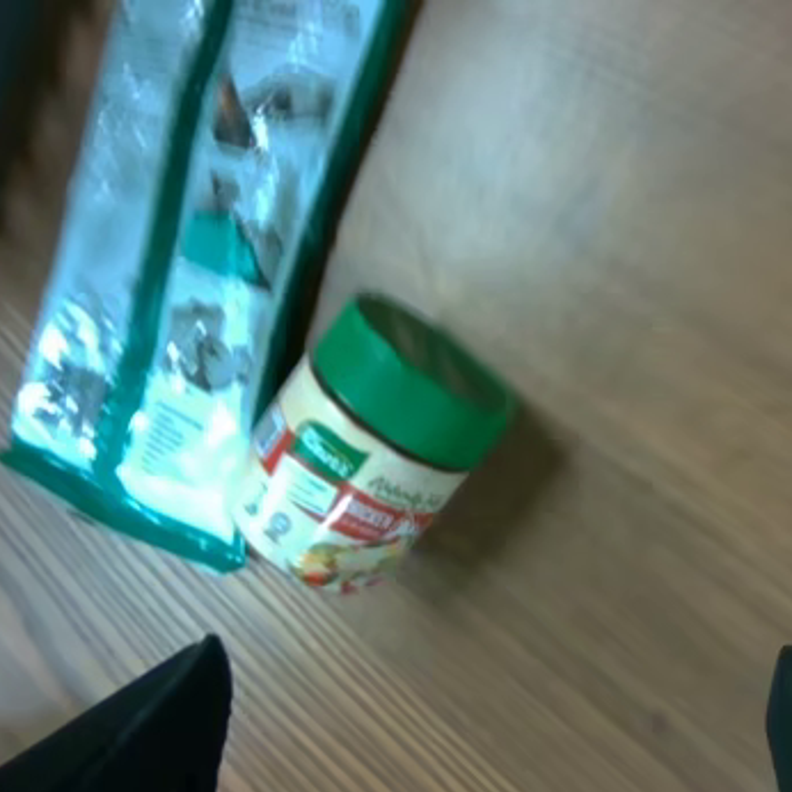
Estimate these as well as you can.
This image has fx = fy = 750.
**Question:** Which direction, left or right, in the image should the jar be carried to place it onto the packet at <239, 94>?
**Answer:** left

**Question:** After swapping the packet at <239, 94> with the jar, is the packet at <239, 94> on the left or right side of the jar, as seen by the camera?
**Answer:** right

